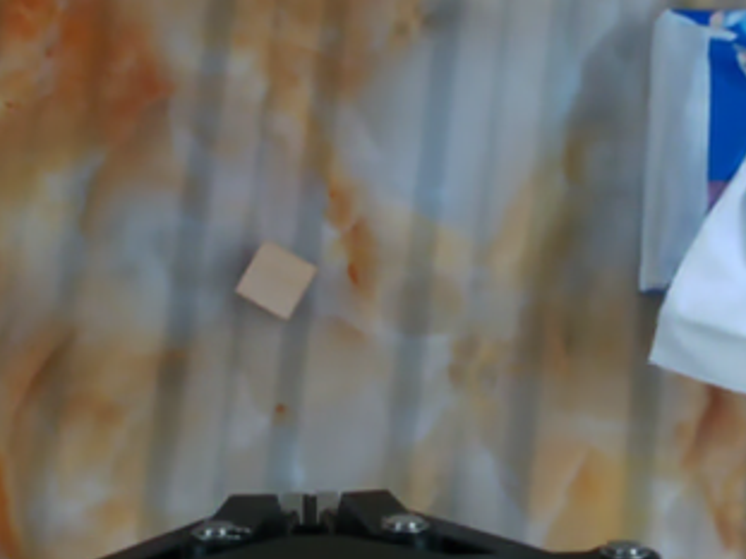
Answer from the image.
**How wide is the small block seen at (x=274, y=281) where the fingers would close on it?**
approximately 2.0 centimeters

